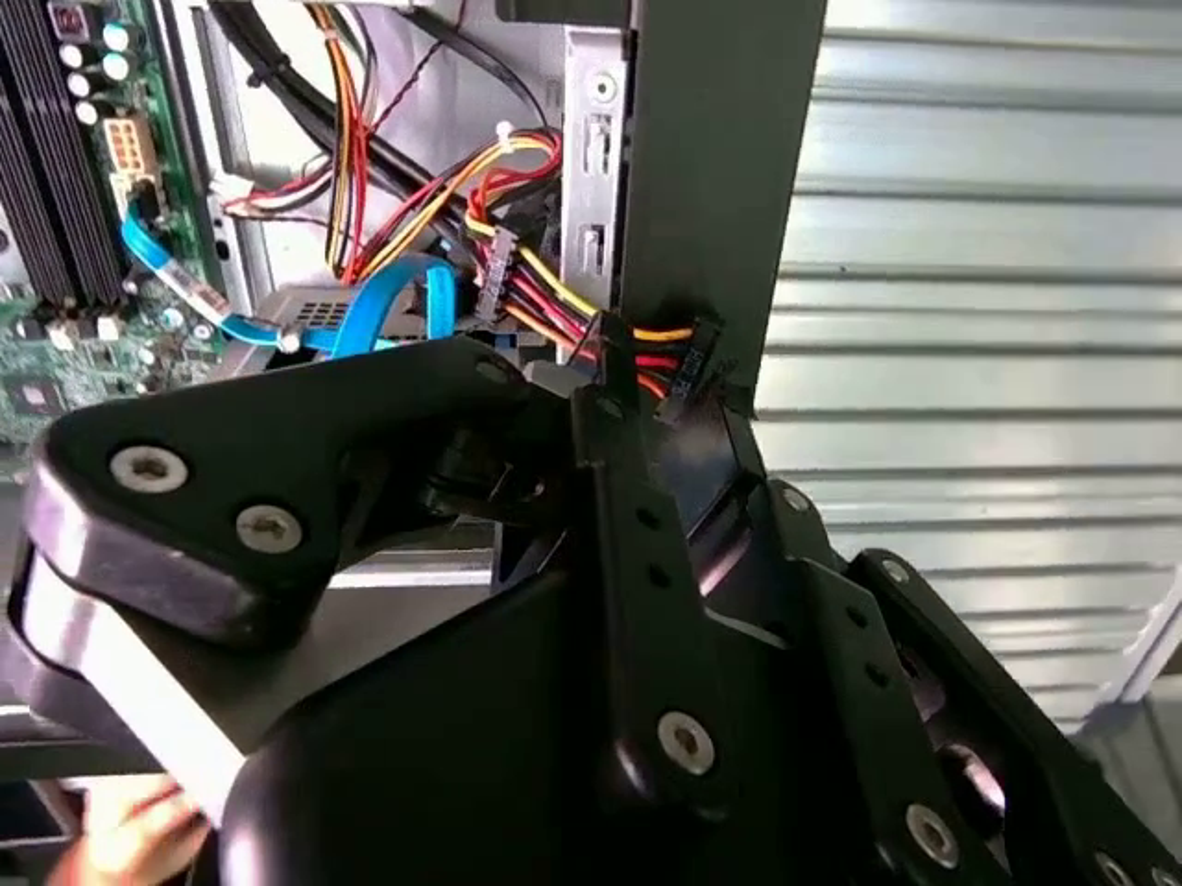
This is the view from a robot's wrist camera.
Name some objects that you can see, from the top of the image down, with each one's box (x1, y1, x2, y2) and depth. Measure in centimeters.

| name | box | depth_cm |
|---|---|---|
| black memory module slot | [0, 0, 126, 305] | 29.0 |
| green motherboard | [0, 0, 222, 480] | 32.3 |
| multicolored wire bundle | [223, 4, 693, 399] | 16.8 |
| blue flat cable | [120, 209, 456, 358] | 15.9 |

